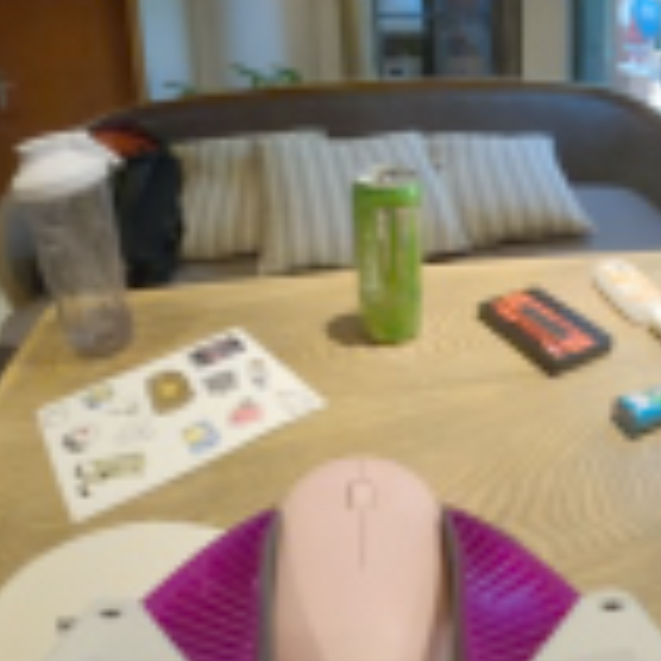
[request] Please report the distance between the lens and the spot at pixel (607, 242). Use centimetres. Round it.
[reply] Roughly 111 centimetres.
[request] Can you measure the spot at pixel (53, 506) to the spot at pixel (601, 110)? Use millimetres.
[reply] Roughly 1640 millimetres.
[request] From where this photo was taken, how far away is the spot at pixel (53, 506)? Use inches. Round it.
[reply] Roughly 14 inches.
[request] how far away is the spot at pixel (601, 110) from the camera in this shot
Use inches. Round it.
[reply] Roughly 55 inches.
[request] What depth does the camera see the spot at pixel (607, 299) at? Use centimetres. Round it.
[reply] Roughly 53 centimetres.
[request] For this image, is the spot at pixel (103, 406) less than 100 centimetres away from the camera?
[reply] Yep.
